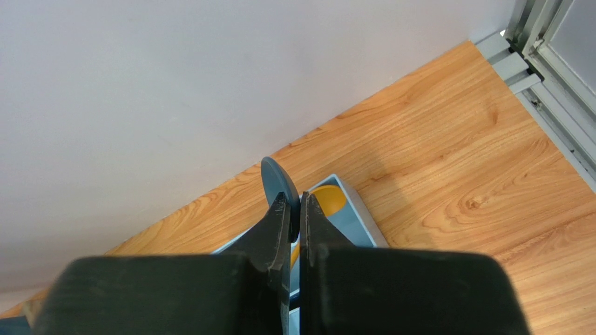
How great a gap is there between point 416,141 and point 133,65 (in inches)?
10.44

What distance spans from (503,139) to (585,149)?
6.8 centimetres

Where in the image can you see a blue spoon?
(280, 183)

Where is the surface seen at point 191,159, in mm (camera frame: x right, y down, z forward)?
(-111, -7, 325)

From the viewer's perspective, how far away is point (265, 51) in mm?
225

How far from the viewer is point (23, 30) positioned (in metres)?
0.152

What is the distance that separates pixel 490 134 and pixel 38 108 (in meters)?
0.368

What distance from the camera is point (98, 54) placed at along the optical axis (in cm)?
17.7

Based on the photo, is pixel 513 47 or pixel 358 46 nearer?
pixel 358 46

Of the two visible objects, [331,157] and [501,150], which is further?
[331,157]

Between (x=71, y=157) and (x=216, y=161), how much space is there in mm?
139

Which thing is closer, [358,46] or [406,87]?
[358,46]

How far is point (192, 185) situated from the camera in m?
0.382

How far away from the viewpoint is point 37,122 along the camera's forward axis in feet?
0.673

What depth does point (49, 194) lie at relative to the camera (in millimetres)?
285

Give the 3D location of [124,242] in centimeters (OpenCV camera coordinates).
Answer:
(-26.7, 12.0, 46.8)

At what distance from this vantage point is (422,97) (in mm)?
321

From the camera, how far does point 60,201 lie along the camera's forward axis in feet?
0.995
